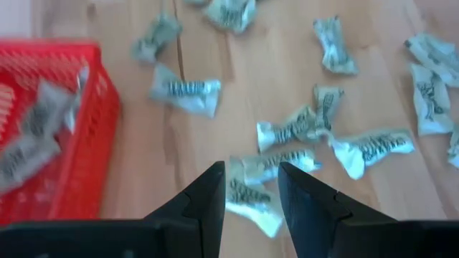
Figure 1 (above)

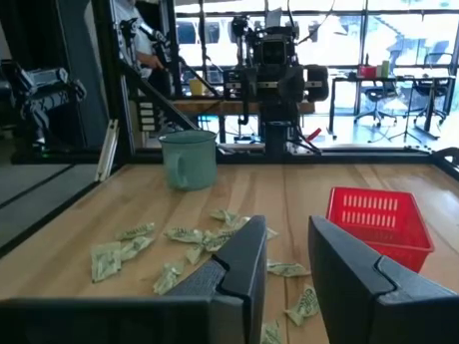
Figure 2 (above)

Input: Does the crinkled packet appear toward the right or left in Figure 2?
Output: Left.
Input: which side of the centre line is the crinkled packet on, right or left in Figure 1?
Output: Right.
